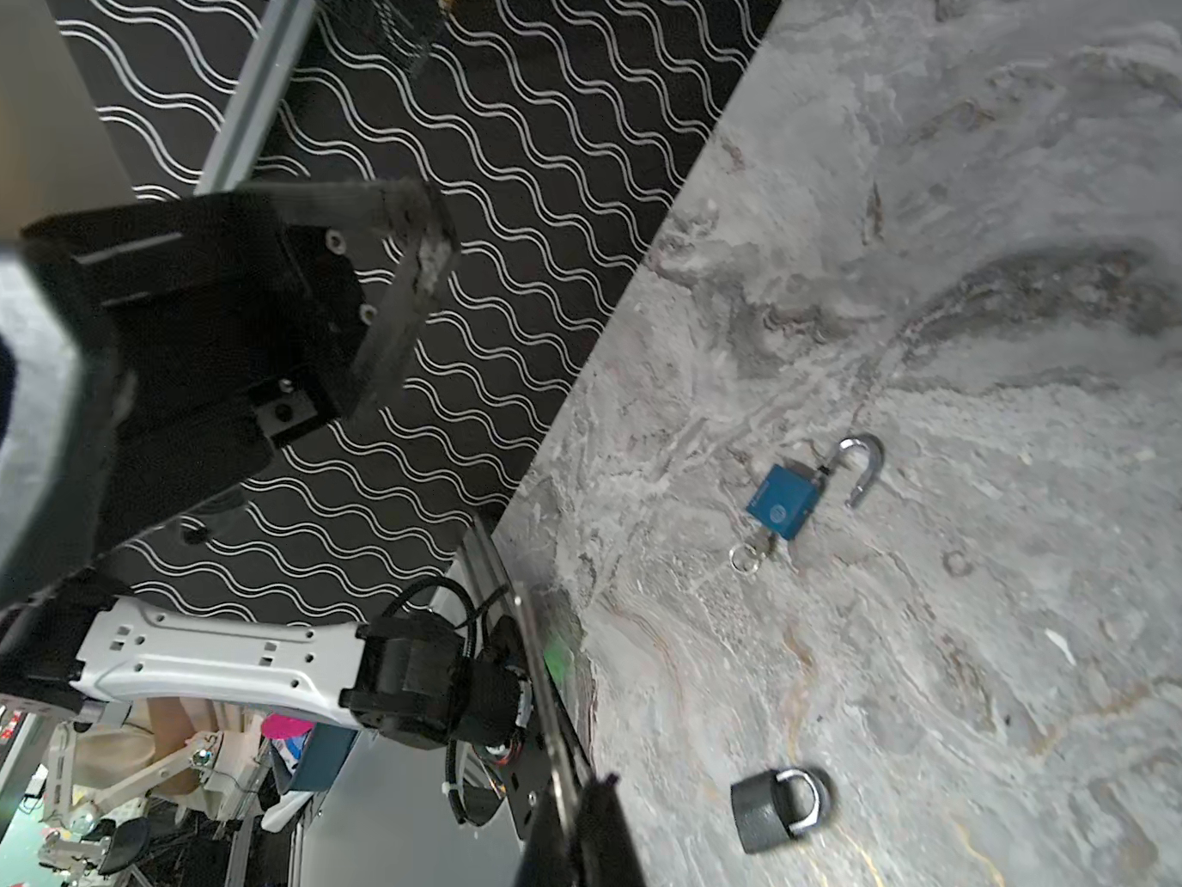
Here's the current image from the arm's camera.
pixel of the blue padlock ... <784, 503>
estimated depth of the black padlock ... 28.7 centimeters.
